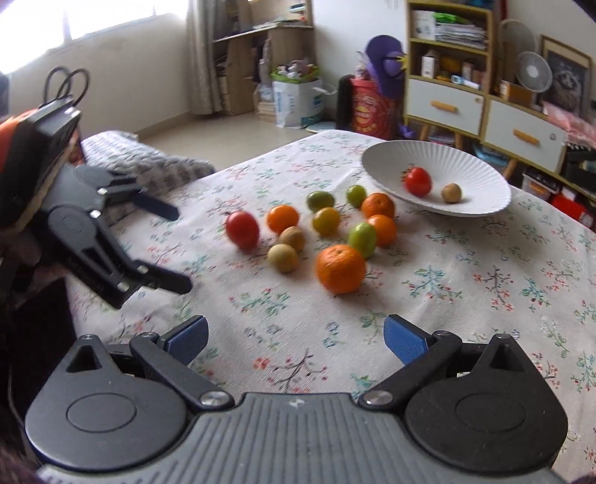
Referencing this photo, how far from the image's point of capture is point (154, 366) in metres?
0.066

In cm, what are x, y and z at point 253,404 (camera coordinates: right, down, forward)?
(-0.9, 3.3, 5.4)

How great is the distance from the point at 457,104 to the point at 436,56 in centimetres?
25.1

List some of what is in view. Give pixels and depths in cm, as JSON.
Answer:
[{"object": "white plate", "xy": [480, 174], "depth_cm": 31.9}]

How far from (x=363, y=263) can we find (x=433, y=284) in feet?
0.234

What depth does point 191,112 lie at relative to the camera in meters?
2.070

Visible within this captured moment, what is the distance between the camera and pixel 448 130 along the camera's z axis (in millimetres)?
1070

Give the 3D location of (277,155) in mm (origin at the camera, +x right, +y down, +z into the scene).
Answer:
(-31, -173, 470)

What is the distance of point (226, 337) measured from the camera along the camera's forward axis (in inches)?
8.03

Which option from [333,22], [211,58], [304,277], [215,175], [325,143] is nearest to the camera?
[304,277]

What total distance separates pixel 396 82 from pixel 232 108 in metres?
1.395

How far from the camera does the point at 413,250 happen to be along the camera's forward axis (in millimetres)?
262

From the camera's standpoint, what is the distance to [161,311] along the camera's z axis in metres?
0.225

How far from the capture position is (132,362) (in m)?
0.075

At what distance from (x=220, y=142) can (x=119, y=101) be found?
3.435 ft

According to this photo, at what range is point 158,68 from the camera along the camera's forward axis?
1.663 metres

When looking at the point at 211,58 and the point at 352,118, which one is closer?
the point at 352,118

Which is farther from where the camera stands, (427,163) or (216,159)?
(216,159)
